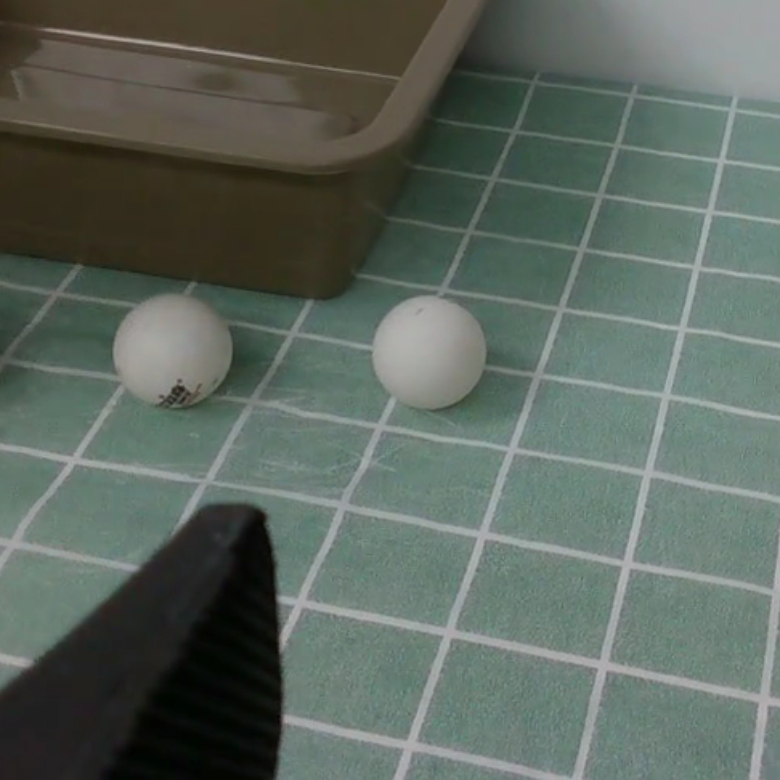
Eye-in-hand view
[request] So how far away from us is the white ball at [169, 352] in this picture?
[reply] About 50 cm.
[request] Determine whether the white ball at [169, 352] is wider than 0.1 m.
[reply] No
